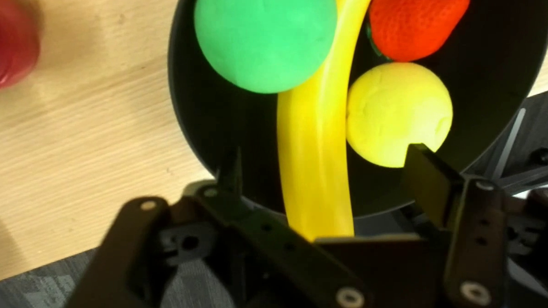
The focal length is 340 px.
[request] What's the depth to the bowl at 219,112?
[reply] That's 18.4 cm.
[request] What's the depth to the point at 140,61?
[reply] That's 20.2 cm.
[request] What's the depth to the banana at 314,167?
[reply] That's 17.0 cm.
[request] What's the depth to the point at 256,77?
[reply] That's 13.8 cm.
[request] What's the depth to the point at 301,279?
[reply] That's 7.2 cm.
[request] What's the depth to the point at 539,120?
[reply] That's 130.1 cm.
